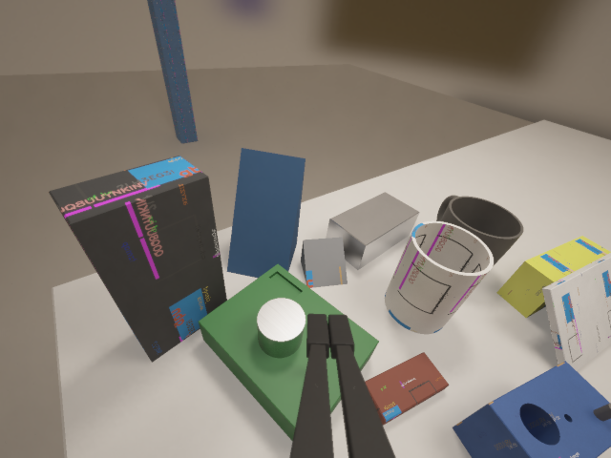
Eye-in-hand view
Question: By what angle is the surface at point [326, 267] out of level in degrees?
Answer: about 40 degrees

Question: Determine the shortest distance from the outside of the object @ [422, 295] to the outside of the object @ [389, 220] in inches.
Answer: about 1.4 in

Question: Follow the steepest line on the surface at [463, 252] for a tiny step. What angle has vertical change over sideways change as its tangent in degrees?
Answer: about 90 degrees

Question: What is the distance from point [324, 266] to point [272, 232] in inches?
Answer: about 2.6 in

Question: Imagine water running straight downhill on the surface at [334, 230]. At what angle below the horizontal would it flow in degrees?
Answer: about 89 degrees

